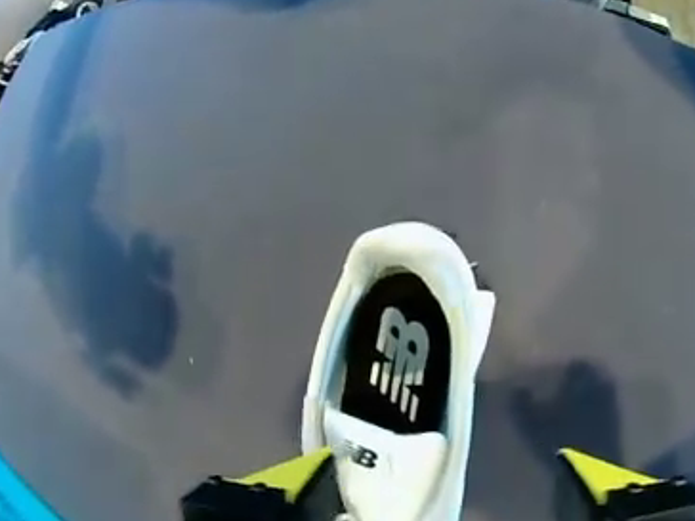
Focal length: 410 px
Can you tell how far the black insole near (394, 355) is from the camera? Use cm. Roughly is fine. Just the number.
21

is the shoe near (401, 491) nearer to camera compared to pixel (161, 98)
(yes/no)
yes

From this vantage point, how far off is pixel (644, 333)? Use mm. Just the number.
218

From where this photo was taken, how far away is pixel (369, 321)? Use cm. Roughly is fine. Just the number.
22

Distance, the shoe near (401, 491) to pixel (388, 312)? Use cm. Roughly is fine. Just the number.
10

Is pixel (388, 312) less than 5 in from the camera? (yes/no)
no

